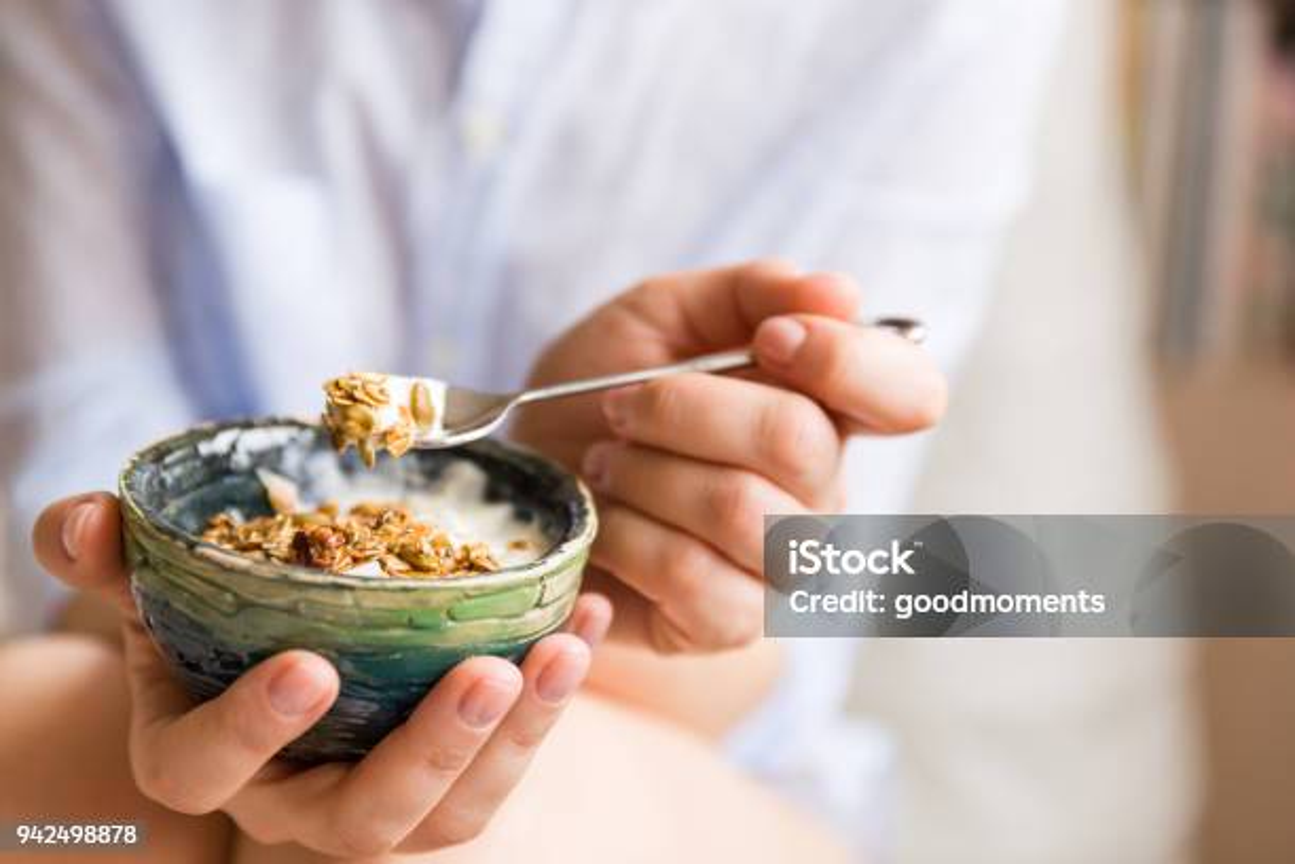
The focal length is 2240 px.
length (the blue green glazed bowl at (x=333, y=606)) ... 100 millimetres
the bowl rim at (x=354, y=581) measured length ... 107 millimetres
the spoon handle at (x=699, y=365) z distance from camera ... 598 millimetres
